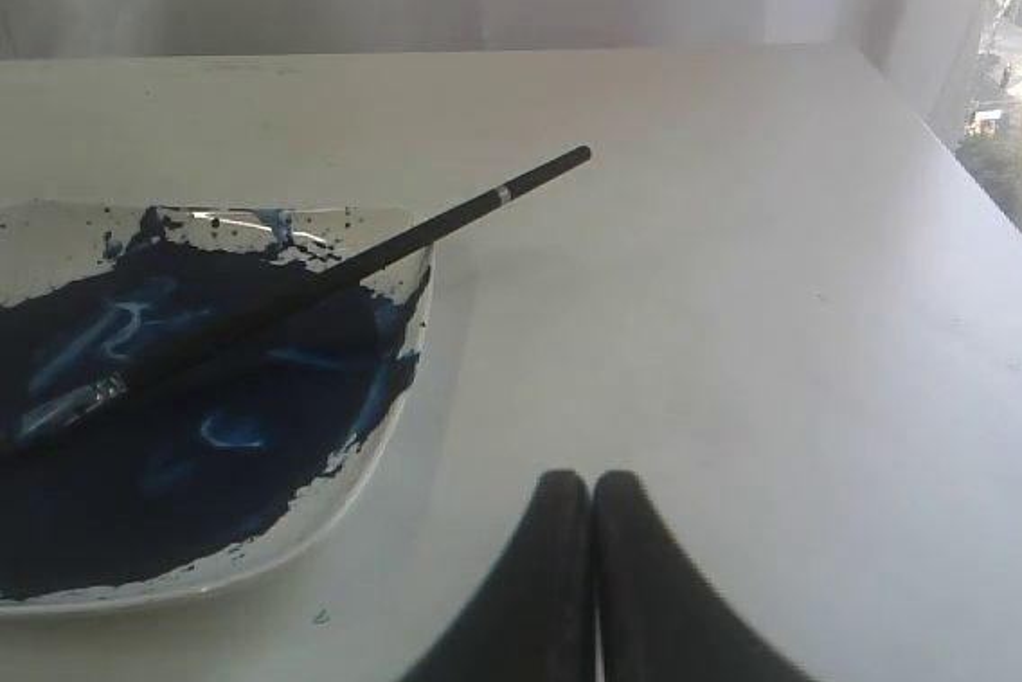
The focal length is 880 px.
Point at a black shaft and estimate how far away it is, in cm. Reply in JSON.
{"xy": [225, 332], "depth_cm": 37.5}
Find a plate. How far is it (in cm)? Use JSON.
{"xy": [193, 490], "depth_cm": 32.6}
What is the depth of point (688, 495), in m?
0.331
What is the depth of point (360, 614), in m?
0.291
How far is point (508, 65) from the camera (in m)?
0.680
